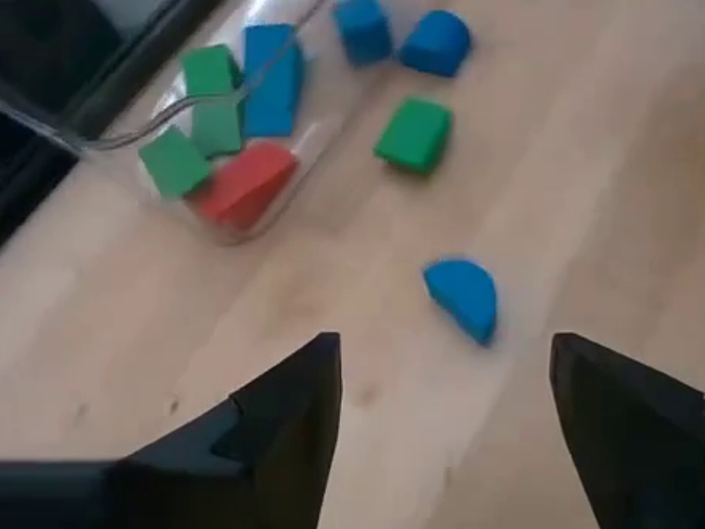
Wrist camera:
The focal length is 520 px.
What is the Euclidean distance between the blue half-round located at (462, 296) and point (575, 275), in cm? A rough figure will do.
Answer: 6 cm
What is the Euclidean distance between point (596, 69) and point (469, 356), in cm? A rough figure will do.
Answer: 18 cm
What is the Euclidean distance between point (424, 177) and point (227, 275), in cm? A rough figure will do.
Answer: 12 cm
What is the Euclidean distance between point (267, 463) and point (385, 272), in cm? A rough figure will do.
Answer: 20 cm
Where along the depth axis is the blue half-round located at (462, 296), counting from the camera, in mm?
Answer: 218 mm
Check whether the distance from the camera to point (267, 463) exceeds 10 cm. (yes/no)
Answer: No
